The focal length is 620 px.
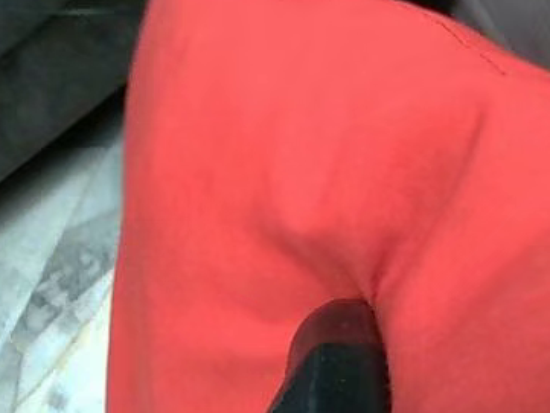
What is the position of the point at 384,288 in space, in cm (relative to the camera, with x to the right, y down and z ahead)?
(1.4, 1.1, 7.8)

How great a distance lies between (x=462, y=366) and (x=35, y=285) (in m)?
0.89

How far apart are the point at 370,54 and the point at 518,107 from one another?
40 mm

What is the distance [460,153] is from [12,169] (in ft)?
2.96

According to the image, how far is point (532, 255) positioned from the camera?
5.8 cm

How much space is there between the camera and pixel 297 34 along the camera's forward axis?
14.1cm

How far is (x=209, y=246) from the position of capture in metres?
0.14

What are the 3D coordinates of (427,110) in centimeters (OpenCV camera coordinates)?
(2.1, -1.3, 8.4)

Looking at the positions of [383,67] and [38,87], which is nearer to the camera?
[383,67]

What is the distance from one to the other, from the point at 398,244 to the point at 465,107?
0.066 feet

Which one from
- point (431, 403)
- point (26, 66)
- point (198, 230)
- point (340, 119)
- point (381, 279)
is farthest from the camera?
point (26, 66)

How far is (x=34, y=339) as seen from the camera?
2.664 feet

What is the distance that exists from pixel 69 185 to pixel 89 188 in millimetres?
47

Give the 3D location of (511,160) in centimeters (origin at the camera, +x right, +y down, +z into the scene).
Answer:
(2.6, -0.5, 6.7)

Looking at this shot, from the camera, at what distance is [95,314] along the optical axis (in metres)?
0.78

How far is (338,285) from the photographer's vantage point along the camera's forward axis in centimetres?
9.5

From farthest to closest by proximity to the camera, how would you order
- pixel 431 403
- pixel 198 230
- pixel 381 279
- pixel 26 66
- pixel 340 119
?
pixel 26 66 → pixel 198 230 → pixel 340 119 → pixel 381 279 → pixel 431 403

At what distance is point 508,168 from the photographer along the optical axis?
66mm

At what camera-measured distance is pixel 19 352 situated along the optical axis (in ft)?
2.67

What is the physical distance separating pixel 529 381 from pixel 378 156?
42 millimetres

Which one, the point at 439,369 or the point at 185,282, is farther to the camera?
the point at 185,282

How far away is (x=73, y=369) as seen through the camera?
748mm

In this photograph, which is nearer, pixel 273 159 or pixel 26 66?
pixel 273 159
